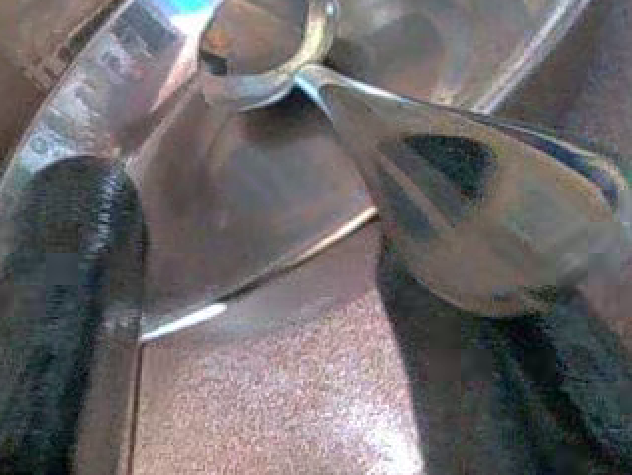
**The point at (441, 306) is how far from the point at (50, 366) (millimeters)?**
36

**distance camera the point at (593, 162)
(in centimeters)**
7.4

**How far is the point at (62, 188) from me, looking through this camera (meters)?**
0.093

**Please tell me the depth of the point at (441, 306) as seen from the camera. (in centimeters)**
7.7

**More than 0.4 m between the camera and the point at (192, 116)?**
no

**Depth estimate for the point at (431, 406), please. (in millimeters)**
81

